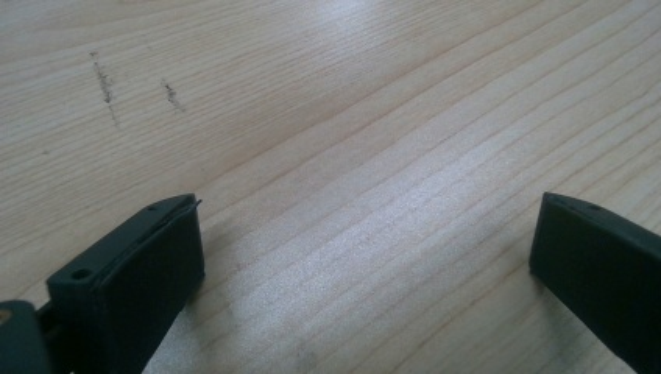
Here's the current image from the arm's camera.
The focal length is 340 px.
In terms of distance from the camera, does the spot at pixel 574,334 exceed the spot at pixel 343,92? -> No
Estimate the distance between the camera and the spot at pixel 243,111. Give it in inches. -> 5 in
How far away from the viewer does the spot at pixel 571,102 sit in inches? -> 5 in
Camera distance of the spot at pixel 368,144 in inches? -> 5 in
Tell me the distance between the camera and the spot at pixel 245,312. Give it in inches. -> 4 in
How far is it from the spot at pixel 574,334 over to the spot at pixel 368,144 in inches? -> 3 in
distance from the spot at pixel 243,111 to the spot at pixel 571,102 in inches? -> 5 in
